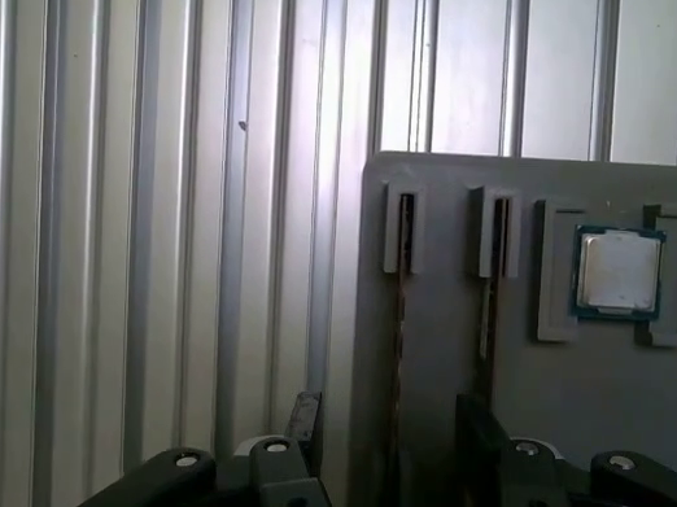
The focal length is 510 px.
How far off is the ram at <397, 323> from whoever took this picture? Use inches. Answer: 8.3
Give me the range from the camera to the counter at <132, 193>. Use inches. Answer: 8.7
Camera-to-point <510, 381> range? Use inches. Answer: 8.4
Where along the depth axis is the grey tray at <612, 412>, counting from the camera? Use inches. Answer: 8.4
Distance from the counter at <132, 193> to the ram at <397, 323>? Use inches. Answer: 4.9
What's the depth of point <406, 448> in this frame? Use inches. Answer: 8.5
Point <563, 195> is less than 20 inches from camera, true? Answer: Yes.
